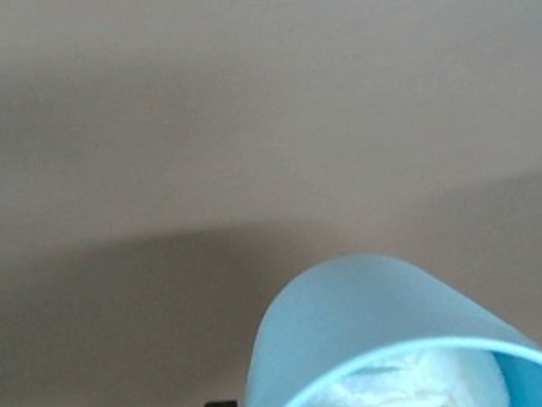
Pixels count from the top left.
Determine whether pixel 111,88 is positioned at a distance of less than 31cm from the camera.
Yes

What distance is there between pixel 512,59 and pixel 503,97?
1.4cm

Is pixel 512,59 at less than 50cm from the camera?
Yes

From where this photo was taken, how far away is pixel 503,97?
25.5cm

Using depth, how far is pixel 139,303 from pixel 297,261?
5.7cm

